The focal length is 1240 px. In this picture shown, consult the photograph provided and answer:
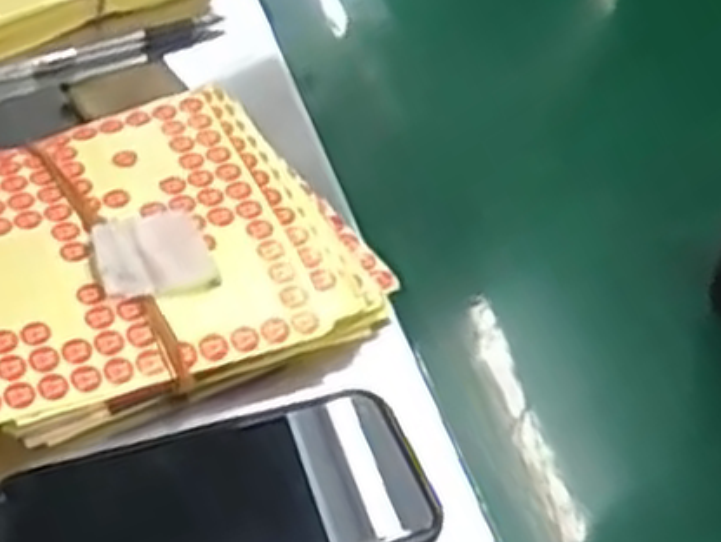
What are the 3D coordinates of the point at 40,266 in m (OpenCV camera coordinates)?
(-0.143, -0.002, 0.543)

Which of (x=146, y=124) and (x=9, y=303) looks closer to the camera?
(x=9, y=303)

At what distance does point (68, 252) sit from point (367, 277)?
0.14 m

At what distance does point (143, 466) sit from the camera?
494mm

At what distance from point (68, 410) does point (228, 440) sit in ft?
0.22

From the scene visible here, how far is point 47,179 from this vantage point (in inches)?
22.97

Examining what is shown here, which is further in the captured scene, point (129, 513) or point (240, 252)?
point (240, 252)

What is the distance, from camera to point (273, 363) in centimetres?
54.7

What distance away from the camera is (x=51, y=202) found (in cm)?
57.4

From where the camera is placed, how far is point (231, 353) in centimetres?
52.8

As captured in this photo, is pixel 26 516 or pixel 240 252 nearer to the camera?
pixel 26 516

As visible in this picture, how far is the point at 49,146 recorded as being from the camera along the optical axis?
23.78 inches

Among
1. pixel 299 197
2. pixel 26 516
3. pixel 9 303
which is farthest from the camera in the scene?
pixel 299 197

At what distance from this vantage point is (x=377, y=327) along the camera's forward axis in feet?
1.86

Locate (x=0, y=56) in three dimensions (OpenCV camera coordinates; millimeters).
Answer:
(-202, -121, 684)

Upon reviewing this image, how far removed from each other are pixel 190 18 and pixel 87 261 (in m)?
0.23

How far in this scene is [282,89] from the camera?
68.47 inches

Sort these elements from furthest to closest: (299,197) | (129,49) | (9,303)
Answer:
(129,49) → (299,197) → (9,303)

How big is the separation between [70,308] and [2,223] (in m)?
0.07

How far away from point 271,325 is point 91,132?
0.16 metres

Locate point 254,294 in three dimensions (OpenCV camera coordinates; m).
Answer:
(-0.047, 0.010, 0.545)

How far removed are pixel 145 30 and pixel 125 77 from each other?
0.08 metres

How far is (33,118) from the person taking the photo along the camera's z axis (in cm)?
69.7
